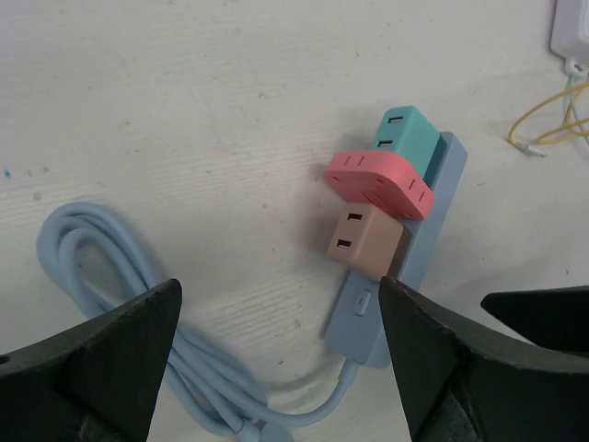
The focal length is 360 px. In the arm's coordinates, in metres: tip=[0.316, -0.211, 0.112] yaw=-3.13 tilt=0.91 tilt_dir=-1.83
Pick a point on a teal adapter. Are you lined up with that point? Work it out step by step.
Teal adapter: at (406, 133)
Spot straight below the gripper: (238, 263)
Gap right in the picture: about 0.093 m
Gap up in the picture: about 0.082 m
Picture right, in the arm's axes = (cos(yaw), sin(yaw)) = (cos(-3.13), sin(-3.13)) = (-1.000, -0.012)
Picture up, in the arm's axes = (-sin(yaw), cos(yaw)) = (0.012, -1.000)
Move = gap right * picture right + gap up * picture up = 0.093 * (-1.000, -0.012) + 0.082 * (0.012, -1.000) = (-0.092, -0.083) m
Target = tip + move = (0.316, -0.211) + (-0.092, -0.083) = (0.224, -0.294) m
Distance to move = sqrt((-0.092)^2 + (-0.083)^2) = 0.124 m
Lined up (within 0.02 m)? 0.124 >= 0.02, so no
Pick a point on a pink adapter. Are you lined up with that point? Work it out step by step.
Pink adapter: at (381, 179)
Spot straight below the gripper: (238, 263)
Gap right in the picture: about 0.072 m
Gap up in the picture: about 0.052 m
Picture right, in the arm's axes = (cos(yaw), sin(yaw)) = (cos(-3.13), sin(-3.13)) = (-1.000, -0.012)
Picture up, in the arm's axes = (-sin(yaw), cos(yaw)) = (0.012, -1.000)
Move = gap right * picture right + gap up * picture up = 0.072 * (-1.000, -0.012) + 0.052 * (0.012, -1.000) = (-0.071, -0.053) m
Target = tip + move = (0.316, -0.211) + (-0.071, -0.053) = (0.245, -0.264) m
Distance to move = sqrt((-0.071)^2 + (-0.053)^2) = 0.089 m
Lined up (within 0.02 m)? 0.089 >= 0.02, so no
